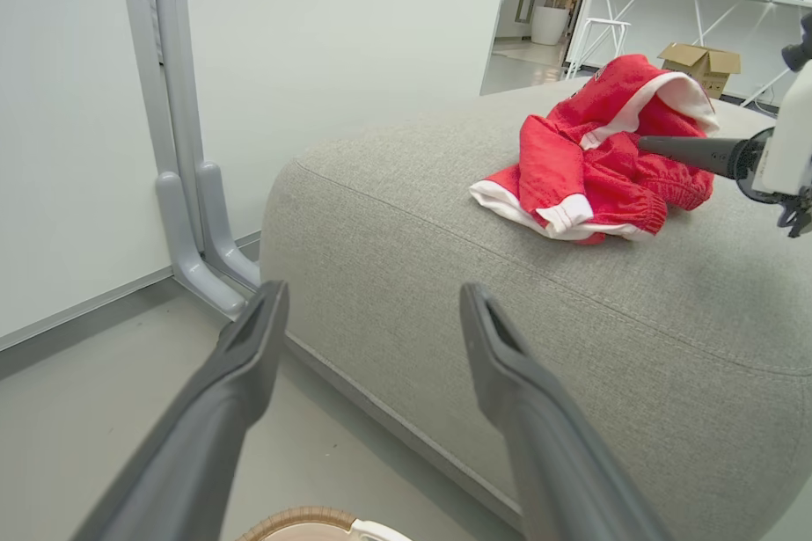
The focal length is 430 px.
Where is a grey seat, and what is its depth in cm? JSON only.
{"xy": [675, 323], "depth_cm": 29.3}
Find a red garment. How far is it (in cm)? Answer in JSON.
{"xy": [574, 142], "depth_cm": 40.0}
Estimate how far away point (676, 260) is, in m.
0.32
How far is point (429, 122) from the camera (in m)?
0.53
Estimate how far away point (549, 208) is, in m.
0.32
